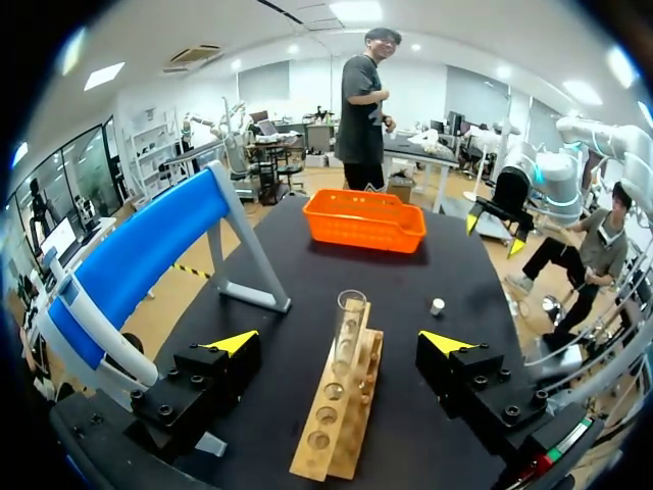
Check the photo: how much farther is the point at (217,113) than the point at (480,115)? -> About 0.53m
What is the true 3D distance from the point at (483,186) to the point at (480,115)? -> About 2.09m
Which is the closer of the two, the point at (323,123) or the point at (297,130)? -> The point at (323,123)
Can you tell me whether the point at (386,227) or the point at (483,186) is closer to the camera? -> The point at (386,227)
I'd like the distance from the camera to the point at (205,357). -> About 0.06m
The point at (205,357) from the point at (217,113), distance? -> About 6.17m
Distance, the point at (297,130) to the point at (386,227)? -> About 5.04m
